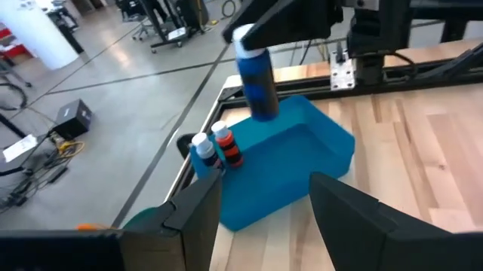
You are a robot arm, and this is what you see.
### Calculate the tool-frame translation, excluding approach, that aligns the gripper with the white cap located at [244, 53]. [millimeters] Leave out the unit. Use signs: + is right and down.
[-10, -52]

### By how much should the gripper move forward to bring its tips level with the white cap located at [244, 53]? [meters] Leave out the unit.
0.135

